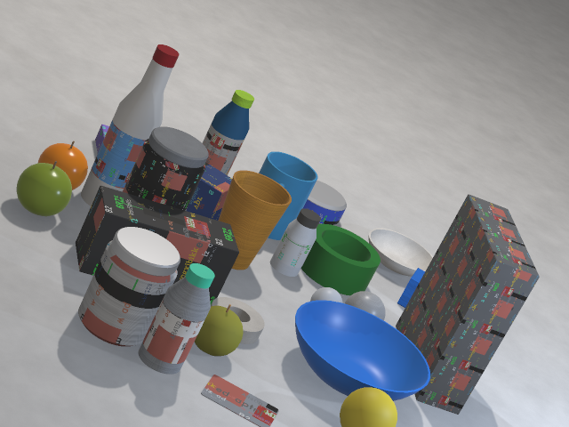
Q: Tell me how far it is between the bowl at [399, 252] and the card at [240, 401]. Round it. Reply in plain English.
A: The real-world distance between the bowl at [399, 252] and the card at [240, 401] is approximately 2 ft.
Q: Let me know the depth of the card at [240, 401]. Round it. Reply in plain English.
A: The camera's distance to the card at [240, 401] comes out to 6 ft.
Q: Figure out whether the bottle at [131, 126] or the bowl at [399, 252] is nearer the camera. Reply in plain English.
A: Of the bowl at [399, 252] and the bottle at [131, 126], the one in front from the camera's view is the bottle.
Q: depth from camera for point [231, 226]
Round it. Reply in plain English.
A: Measured from the camera, point [231, 226] is 6 ft away.
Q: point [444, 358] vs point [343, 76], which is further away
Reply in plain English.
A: Of point [444, 358] and point [343, 76], the more remote from the camera is point [343, 76].
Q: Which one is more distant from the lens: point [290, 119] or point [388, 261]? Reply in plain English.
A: In this photo, of point [290, 119] and point [388, 261], the more distant one is point [290, 119].
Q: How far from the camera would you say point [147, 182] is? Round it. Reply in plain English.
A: The depth of point [147, 182] is 6 ft.
